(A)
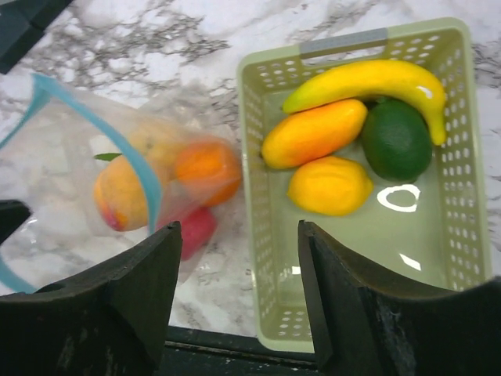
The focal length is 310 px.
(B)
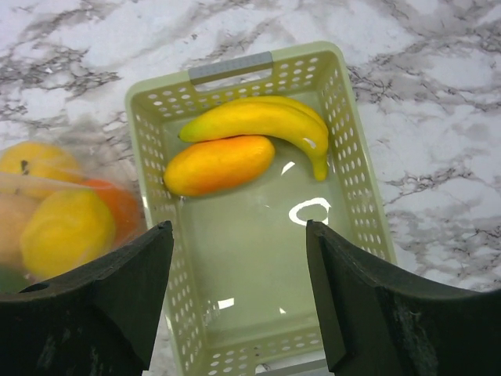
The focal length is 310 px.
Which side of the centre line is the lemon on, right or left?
left
